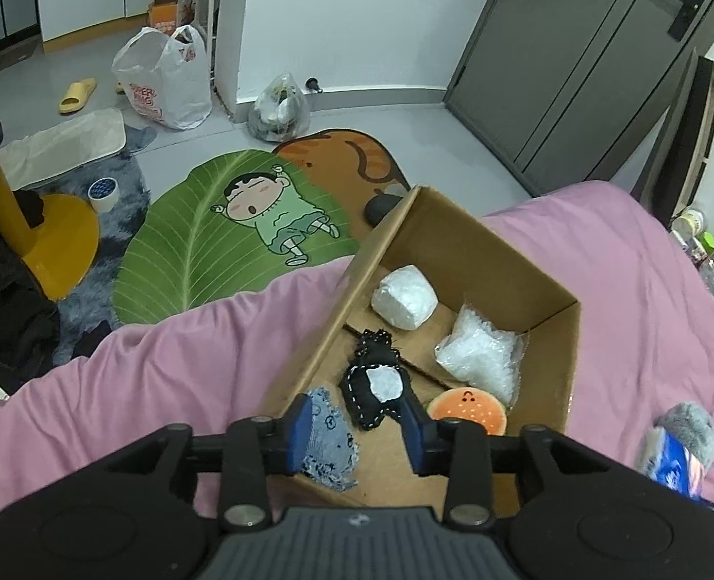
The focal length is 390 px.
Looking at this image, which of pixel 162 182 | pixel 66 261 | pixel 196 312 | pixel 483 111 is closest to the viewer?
pixel 196 312

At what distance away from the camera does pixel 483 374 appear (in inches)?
10.69

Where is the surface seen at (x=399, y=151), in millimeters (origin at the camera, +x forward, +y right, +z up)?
(1243, 144, 475)

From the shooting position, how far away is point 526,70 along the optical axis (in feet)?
3.73

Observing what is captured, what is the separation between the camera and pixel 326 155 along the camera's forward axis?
1.12 meters

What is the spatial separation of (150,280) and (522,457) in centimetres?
83.8

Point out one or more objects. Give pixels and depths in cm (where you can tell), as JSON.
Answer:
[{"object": "clear plastic bag", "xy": [480, 355]}, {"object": "blue patterned cloth", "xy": [331, 440], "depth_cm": 21.5}, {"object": "pink bed", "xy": [156, 370], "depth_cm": 24.2}, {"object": "black stitched plush", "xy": [377, 380], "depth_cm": 25.6}, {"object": "cardboard box", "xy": [542, 288], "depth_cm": 26.5}, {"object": "white wad", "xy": [404, 298], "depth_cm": 27.5}]

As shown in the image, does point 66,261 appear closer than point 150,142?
Yes

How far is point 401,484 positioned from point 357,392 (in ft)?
0.24

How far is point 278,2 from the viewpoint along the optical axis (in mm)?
843

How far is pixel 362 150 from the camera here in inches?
46.67

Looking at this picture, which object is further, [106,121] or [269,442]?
[106,121]

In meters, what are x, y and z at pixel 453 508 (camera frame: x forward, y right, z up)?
(0.060, 0.018, -0.039)

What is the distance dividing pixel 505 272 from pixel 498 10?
1.42m

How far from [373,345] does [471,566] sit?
229 millimetres

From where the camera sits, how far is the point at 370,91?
1299 millimetres

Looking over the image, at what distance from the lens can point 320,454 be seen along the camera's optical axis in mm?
206

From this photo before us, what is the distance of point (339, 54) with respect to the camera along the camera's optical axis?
111.1 cm
